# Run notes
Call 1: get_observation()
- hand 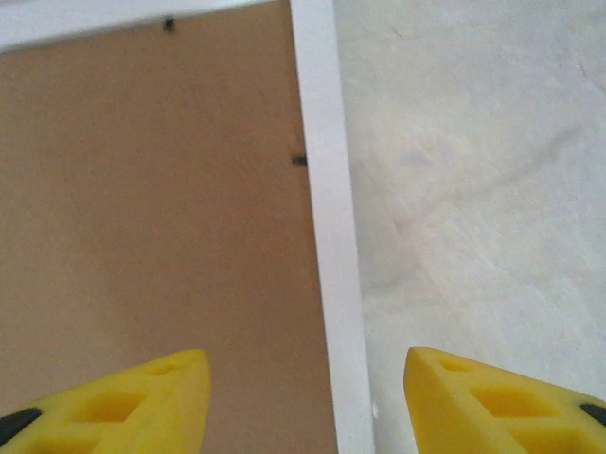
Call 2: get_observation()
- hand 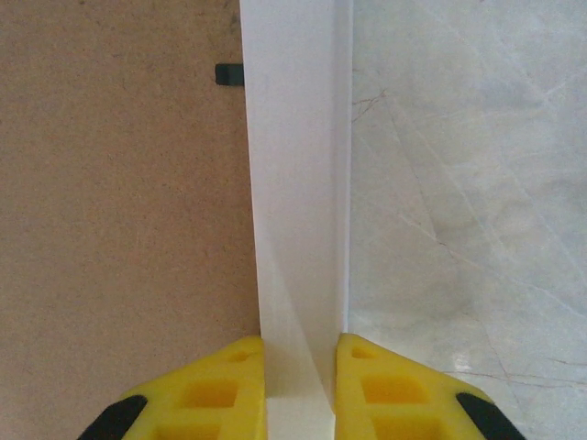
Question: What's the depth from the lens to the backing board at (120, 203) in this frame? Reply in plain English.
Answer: The picture puts the backing board at (120, 203) at a depth of 0.113 m.

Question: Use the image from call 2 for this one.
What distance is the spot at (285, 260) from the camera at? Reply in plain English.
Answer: The distance between the lens and the spot at (285, 260) is 0.077 m.

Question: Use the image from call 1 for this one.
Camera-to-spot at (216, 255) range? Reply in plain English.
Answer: Seen from the camera, the spot at (216, 255) lies at a depth of 0.204 m.

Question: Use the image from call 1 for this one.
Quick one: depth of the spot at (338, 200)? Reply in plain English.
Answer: From where the picture was taken, the spot at (338, 200) is about 0.190 m away.

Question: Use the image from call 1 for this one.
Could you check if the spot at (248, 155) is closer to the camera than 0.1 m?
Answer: no

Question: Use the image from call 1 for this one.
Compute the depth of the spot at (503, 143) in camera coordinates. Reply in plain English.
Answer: The range from the camera to the spot at (503, 143) is 0.177 m.

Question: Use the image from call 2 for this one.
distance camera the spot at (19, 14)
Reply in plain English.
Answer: The spot at (19, 14) is at a depth of 0.103 m.

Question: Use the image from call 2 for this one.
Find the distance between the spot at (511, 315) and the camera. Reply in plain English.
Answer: Seen from the camera, the spot at (511, 315) lies at a depth of 0.095 m.

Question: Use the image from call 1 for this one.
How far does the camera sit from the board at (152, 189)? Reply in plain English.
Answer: Relative to the camera, the board at (152, 189) sits at a depth of 0.203 m.

